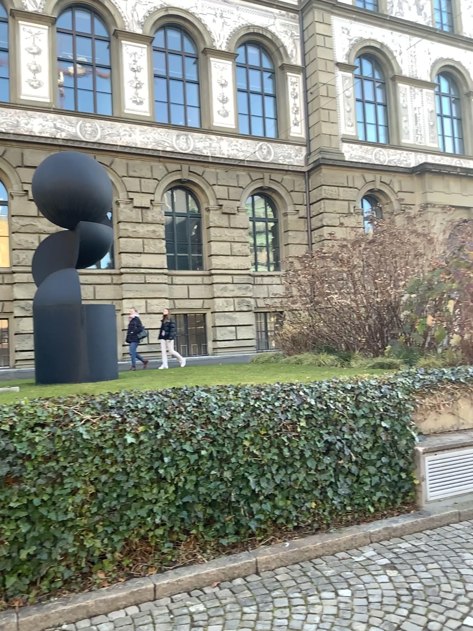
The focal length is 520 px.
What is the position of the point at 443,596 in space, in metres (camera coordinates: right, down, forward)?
(1.27, 1.76, 3.19)

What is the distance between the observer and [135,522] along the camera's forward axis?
11.8 feet

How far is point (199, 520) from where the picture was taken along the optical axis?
380 cm

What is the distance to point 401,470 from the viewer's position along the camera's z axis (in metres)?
4.62

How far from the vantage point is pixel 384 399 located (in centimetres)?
469

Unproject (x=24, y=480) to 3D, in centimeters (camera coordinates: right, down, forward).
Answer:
(-134, 109, 333)

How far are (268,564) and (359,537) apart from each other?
84 centimetres

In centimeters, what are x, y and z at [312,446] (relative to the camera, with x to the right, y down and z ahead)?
(64, 113, 430)

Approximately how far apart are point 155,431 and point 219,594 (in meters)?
1.13

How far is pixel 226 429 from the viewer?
4035mm

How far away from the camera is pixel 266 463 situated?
4102 millimetres

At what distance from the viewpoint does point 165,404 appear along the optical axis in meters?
3.94

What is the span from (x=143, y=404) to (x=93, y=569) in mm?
1124

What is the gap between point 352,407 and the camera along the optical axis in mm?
4586

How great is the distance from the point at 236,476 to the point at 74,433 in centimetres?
125

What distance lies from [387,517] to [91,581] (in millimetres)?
2400

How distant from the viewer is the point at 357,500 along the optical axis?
4383 millimetres
